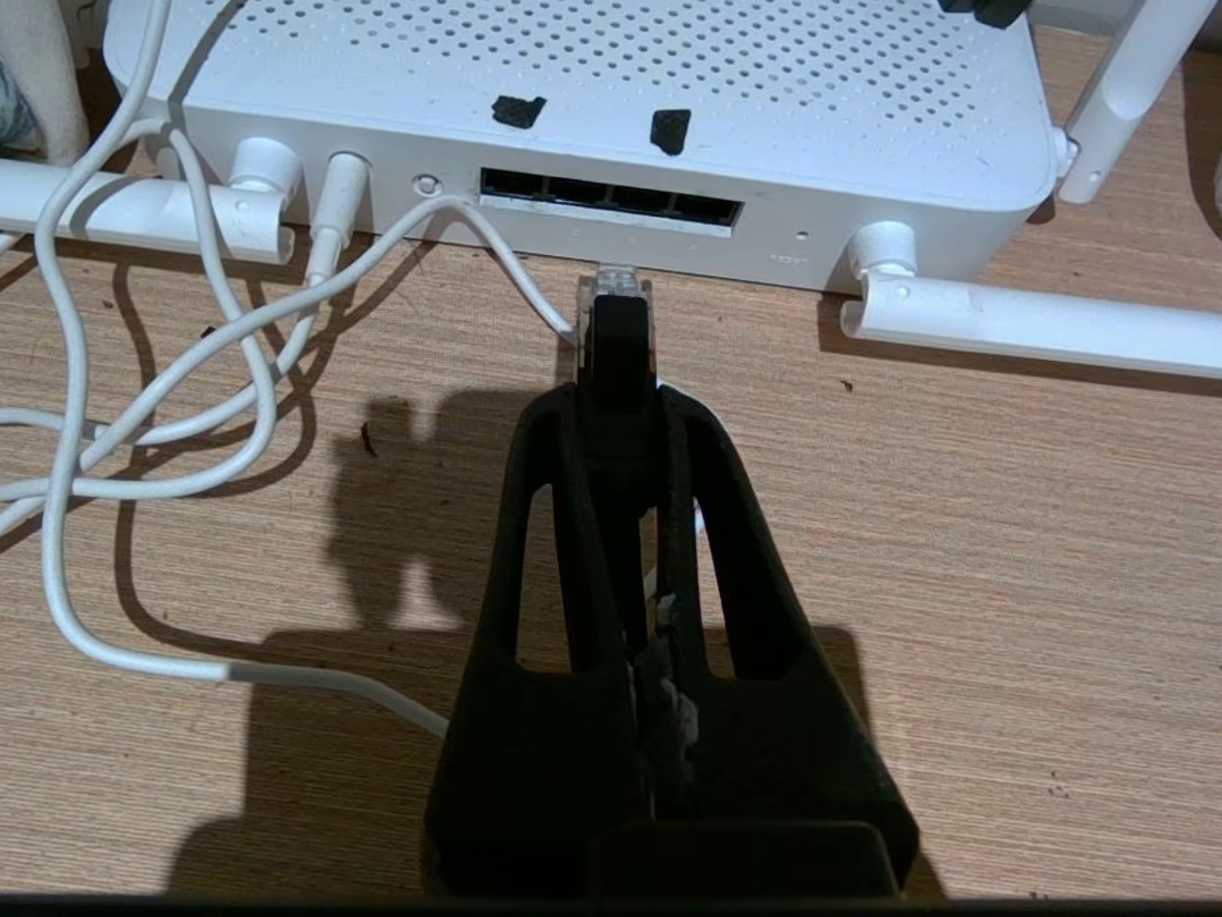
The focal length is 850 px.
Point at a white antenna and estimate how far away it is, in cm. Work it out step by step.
Location: (1136, 66)
Edges: (1105, 55), (1160, 90)
Span in the image = sqrt((1160 - 1105)^2 + (90 - 55)^2) = 65 px
Actual span ≈ 1.3 cm
Distance = focal length * actual span / span in the image = 850 * 1.3 / 65 = 17.0 cm
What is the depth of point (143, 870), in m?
0.148
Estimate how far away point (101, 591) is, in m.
0.166
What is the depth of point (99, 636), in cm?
16.1
